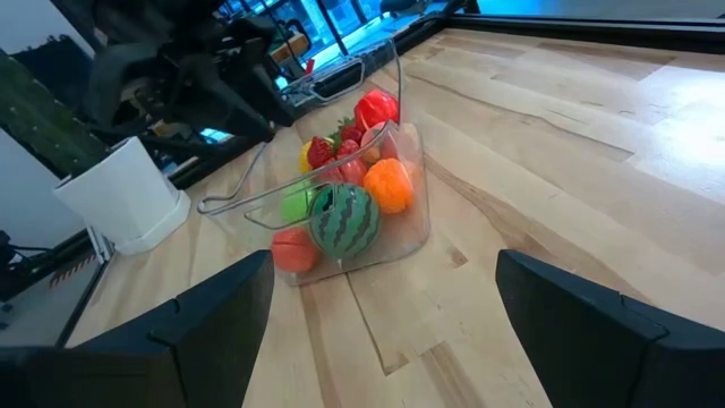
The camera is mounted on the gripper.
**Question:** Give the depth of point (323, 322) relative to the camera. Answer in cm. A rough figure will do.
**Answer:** It's 29 cm away.

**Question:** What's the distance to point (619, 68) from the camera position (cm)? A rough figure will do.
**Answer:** The depth is 35 cm.

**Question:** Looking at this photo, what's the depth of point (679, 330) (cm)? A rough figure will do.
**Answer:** Depth: 6 cm.

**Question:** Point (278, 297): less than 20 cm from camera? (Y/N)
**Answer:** N

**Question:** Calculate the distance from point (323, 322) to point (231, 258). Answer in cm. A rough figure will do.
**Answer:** That's roughly 19 cm.

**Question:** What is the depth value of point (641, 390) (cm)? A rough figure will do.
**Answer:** The depth is 6 cm.

